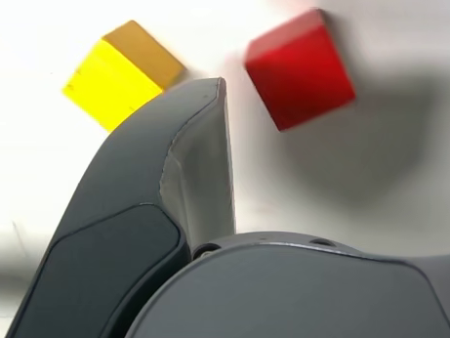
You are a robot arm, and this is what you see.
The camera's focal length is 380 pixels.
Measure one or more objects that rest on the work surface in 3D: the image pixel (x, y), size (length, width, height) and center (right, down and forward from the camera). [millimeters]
1. red cube: [297, 68]; [41, 40, 41]; [37, -52, 186] mm
2. yellow cube: [127, 68]; [41, 39, 41]; [-52, -51, 201] mm

